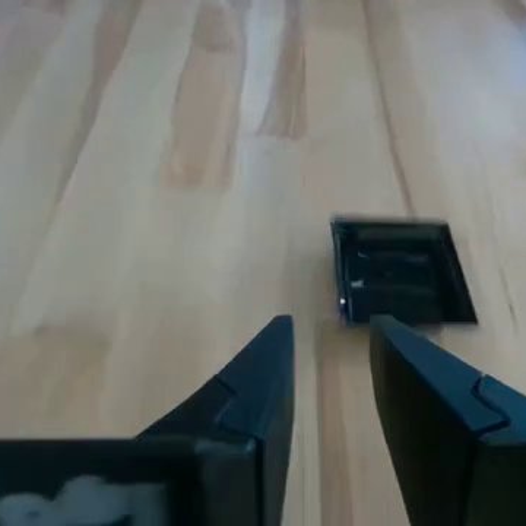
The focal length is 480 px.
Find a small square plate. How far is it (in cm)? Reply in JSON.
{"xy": [398, 269], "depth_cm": 23.4}
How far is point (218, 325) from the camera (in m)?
0.213
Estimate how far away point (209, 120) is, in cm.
30.0
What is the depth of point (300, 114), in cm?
31.5
